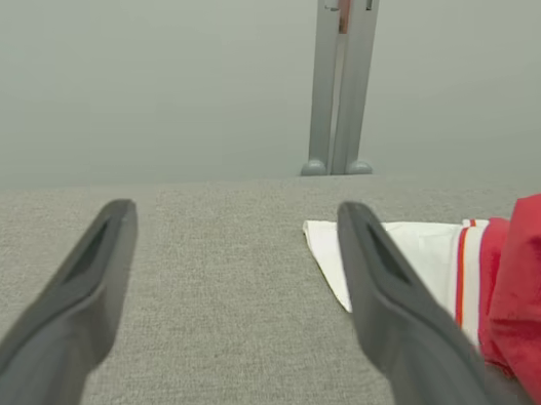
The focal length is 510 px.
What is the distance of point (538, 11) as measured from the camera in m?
0.713

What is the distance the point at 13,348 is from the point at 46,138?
0.728m

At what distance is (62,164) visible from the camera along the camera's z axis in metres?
0.744

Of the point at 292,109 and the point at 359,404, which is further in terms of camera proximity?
the point at 292,109

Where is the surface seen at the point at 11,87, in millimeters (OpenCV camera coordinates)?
(-365, -164, 676)

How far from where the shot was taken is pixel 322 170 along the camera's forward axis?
806mm

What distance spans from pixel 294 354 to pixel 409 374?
0.204m

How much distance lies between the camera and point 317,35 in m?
0.702

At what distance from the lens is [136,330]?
0.284m

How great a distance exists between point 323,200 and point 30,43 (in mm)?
482

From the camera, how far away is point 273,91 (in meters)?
0.735

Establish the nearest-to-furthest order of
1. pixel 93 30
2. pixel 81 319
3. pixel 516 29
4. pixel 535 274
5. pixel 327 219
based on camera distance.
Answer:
1. pixel 81 319
2. pixel 535 274
3. pixel 327 219
4. pixel 93 30
5. pixel 516 29

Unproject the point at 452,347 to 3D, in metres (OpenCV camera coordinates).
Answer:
(0.026, 0.021, 0.076)

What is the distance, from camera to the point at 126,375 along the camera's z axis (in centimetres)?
25.8

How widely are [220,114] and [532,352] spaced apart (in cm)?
57.5

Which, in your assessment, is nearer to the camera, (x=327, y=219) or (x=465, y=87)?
(x=327, y=219)

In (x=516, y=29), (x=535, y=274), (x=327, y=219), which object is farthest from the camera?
(x=516, y=29)

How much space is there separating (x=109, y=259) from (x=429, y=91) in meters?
0.740

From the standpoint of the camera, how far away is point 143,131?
0.737 metres

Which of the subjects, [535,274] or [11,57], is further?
[11,57]

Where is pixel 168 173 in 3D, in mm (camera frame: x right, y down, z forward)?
(-159, -46, 777)

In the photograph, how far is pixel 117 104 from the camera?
0.710 metres
